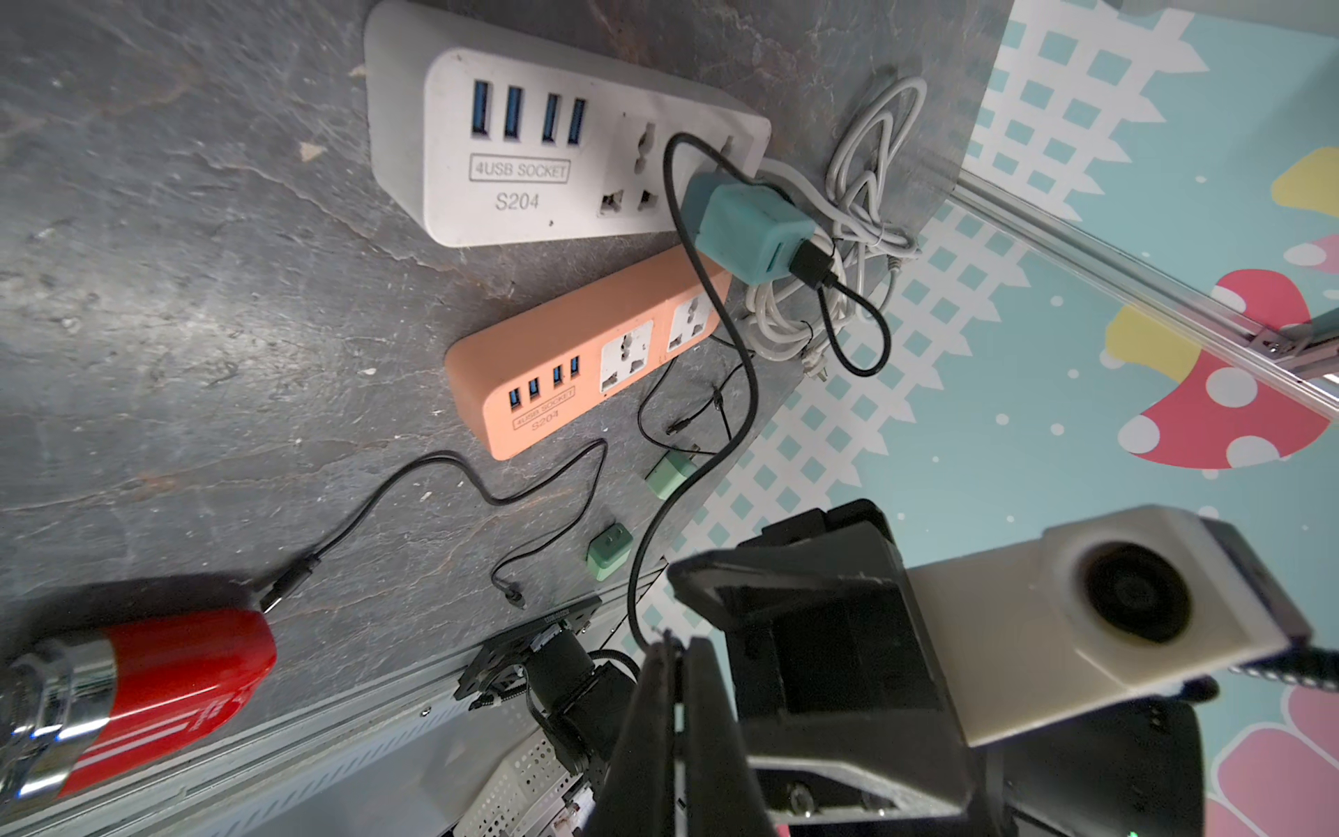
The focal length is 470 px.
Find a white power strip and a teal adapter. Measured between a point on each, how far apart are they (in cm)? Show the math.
White power strip: at (523, 129), depth ≈ 13.2 cm
Teal adapter: at (746, 228), depth ≈ 18.4 cm
Gap across the image ≈ 7.1 cm
Depth gap = 18.4 - 13.2 = 5.2 cm
Straight-line distance = sqrt(gap across the image^2 + depth gap^2) = sqrt(7.1^2 + 5.2^2) = 8.8 cm
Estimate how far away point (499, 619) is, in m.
0.42
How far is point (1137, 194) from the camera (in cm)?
54.0
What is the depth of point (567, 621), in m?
0.52
